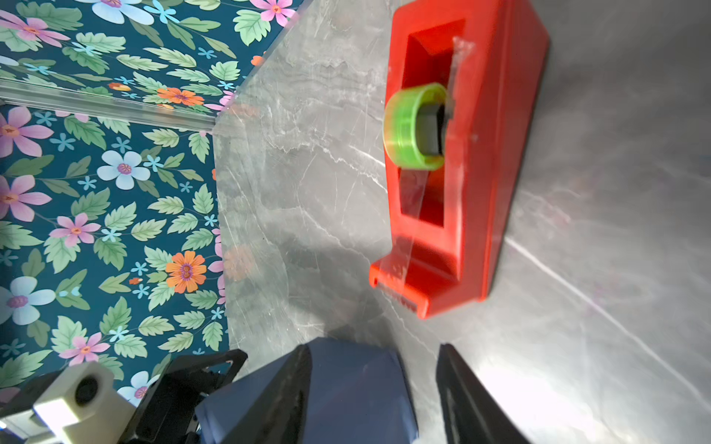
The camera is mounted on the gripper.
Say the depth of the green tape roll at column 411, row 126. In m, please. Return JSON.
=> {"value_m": 0.113}
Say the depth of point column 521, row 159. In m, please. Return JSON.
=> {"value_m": 0.150}
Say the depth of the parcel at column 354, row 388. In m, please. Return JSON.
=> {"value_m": 0.196}
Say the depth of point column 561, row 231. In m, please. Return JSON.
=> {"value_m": 0.138}
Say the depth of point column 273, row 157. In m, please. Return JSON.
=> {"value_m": 0.400}
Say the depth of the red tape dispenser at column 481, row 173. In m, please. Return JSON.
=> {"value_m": 0.119}
